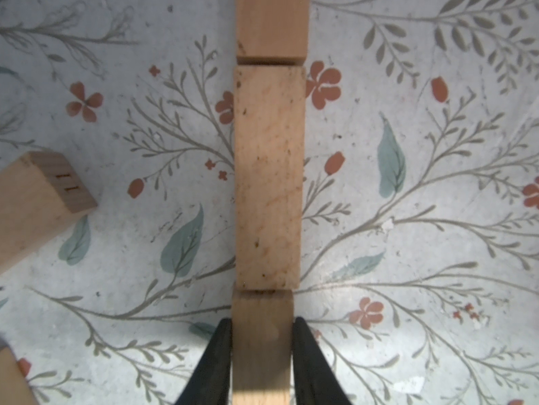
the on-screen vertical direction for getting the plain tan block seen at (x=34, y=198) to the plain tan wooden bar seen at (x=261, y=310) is down
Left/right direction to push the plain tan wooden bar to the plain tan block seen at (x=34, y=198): left.
